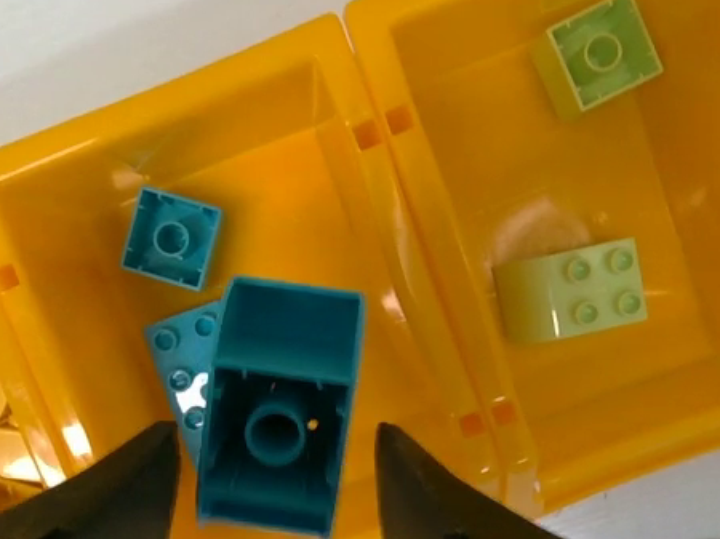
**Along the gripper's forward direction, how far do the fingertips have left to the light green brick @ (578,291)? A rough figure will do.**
9 centimetres.

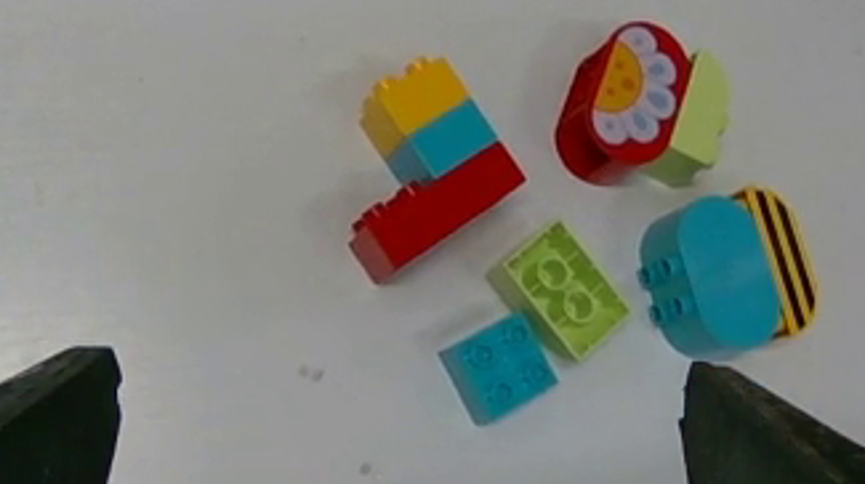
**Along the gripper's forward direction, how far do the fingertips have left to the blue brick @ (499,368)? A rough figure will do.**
14 centimetres.

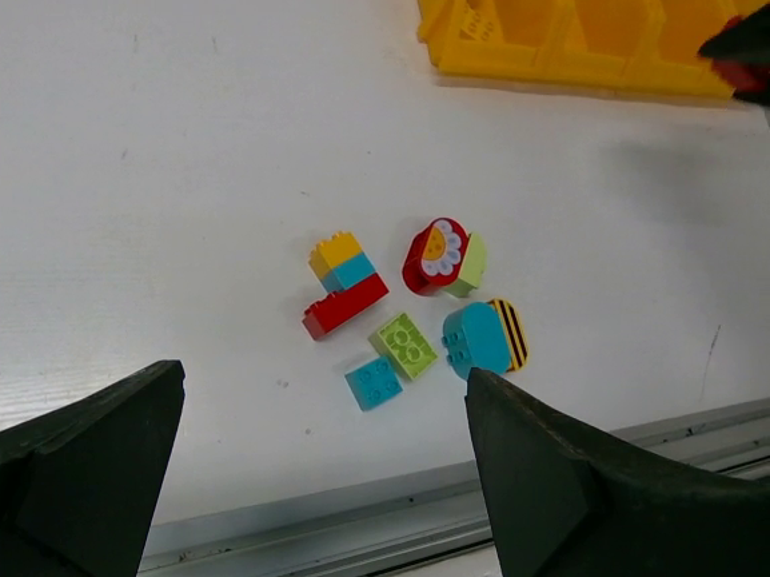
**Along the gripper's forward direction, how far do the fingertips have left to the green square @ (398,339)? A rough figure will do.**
17 centimetres.

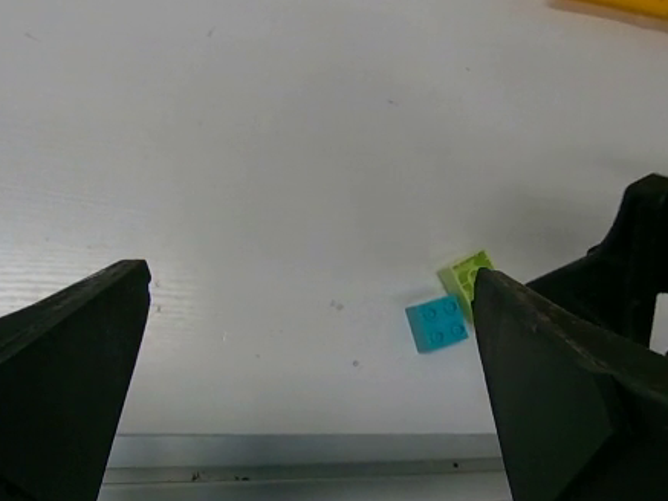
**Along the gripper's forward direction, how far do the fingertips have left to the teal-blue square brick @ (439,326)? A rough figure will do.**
12 centimetres.

